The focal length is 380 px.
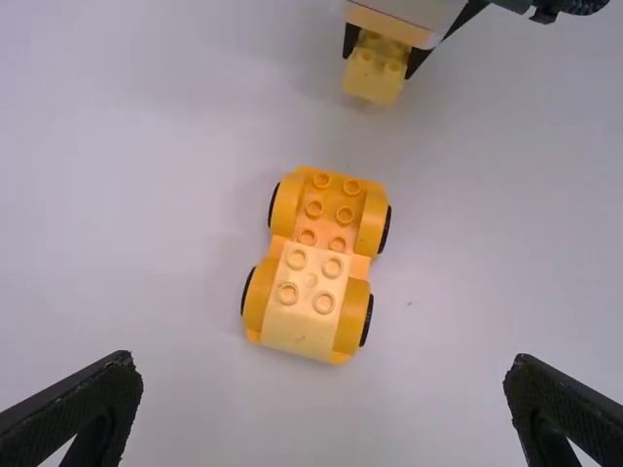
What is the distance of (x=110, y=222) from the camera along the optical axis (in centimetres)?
21.4

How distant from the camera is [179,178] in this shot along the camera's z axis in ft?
0.73

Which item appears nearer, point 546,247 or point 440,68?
point 546,247

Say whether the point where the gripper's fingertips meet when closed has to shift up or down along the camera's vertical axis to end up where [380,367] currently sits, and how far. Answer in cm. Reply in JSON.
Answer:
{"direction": "down", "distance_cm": 3.2}

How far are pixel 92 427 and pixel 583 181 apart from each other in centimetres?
26.3

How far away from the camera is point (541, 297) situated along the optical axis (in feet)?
0.67

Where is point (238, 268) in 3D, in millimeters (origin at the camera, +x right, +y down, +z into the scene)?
(-44, 17, 207)

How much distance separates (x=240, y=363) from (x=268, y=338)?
1.38 inches

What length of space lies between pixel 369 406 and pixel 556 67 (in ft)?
0.81

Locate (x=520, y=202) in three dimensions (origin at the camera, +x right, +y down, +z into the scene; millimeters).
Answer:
(117, -20, 221)

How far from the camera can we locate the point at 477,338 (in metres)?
0.20

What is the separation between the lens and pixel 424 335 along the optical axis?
198mm

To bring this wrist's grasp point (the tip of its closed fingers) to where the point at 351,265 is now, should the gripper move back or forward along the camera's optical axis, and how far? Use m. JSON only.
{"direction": "forward", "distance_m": 0.093}

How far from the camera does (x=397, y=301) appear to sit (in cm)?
20.3

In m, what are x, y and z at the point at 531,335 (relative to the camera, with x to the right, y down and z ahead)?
(0.111, 0.052, 0.198)

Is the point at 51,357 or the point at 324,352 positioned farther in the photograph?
the point at 51,357

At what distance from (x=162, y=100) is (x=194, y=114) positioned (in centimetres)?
2.4

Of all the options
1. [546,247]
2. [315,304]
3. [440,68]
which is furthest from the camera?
[440,68]

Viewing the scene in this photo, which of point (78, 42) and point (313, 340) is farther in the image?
point (78, 42)

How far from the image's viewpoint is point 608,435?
63 mm

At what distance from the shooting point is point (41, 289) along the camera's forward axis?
202 millimetres

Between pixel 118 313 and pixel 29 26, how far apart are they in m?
0.21

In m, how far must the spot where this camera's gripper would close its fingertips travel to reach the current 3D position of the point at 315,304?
0.07

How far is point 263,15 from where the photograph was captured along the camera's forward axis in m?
0.26

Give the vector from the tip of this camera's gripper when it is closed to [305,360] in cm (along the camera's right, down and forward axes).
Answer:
(-0.8, 2.8, 9.8)

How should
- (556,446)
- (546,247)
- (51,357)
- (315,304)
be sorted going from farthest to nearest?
1. (546,247)
2. (51,357)
3. (315,304)
4. (556,446)

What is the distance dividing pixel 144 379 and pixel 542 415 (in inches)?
6.96
